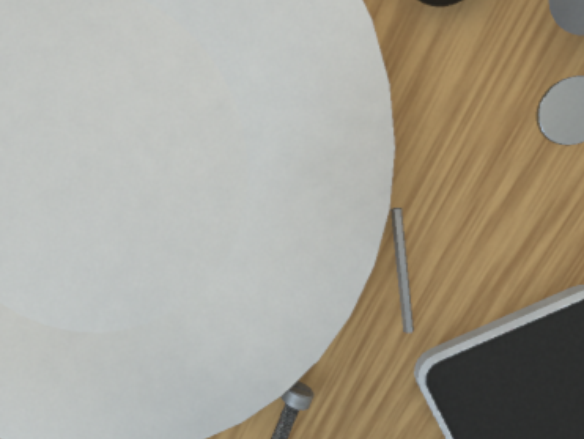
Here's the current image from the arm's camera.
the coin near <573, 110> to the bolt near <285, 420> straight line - 0.140 m
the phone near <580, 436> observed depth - 0.172 m
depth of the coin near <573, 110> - 0.163 m
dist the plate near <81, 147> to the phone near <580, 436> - 0.201 m
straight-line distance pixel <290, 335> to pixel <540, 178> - 0.097 m
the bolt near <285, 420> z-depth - 0.168 m
